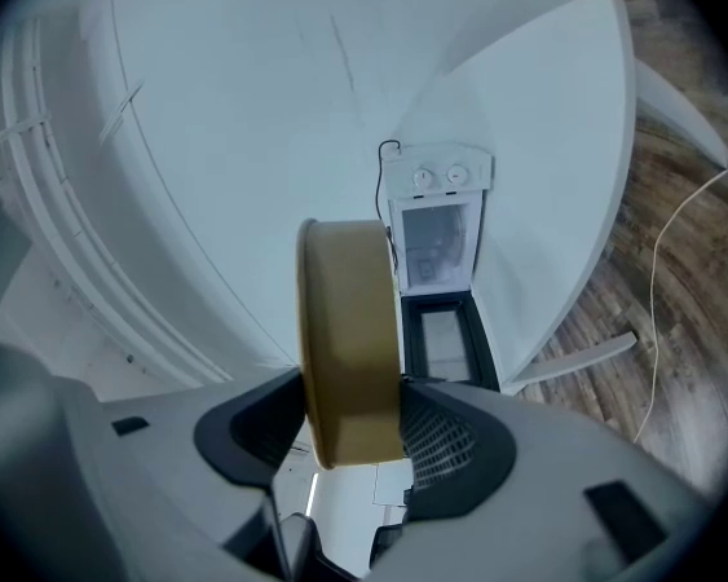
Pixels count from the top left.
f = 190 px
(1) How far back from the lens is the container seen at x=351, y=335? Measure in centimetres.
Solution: 10.1 cm.
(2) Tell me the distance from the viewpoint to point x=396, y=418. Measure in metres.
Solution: 0.102 m.
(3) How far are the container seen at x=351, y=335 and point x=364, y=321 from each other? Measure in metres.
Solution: 0.010 m.
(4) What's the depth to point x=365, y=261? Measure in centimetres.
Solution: 10.3 cm.
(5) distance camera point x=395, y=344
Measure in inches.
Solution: 4.0 in.
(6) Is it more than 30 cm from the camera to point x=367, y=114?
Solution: Yep.
